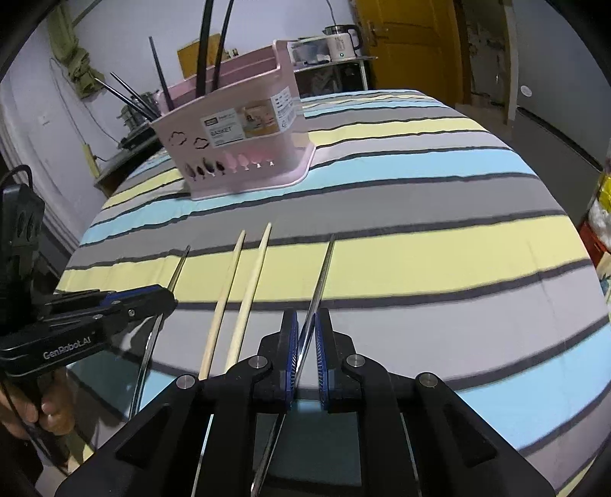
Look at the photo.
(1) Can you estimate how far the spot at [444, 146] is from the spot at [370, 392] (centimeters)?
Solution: 24.5 cm.
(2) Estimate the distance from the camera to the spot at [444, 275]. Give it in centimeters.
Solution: 12.1 cm.
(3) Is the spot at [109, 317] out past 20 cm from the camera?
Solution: No.
